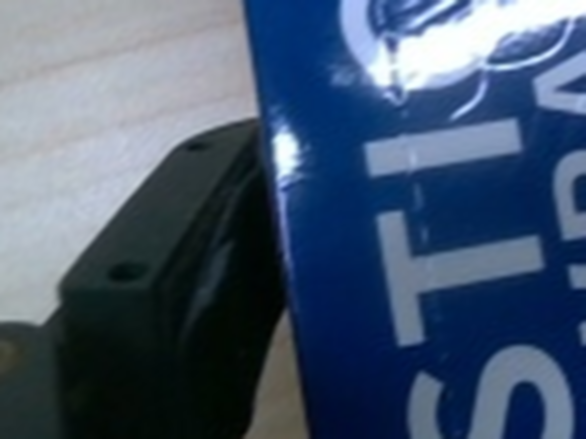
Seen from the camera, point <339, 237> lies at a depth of 66 mm.
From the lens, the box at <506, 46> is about 66 mm away.
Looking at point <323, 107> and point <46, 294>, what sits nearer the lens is point <323, 107>.
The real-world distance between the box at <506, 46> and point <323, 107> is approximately 15 mm.
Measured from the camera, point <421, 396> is 65 mm away.
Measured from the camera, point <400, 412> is 65 mm away.
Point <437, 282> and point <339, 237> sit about 8 mm from each other.
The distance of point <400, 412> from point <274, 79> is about 26 mm.
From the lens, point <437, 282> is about 65 mm away.
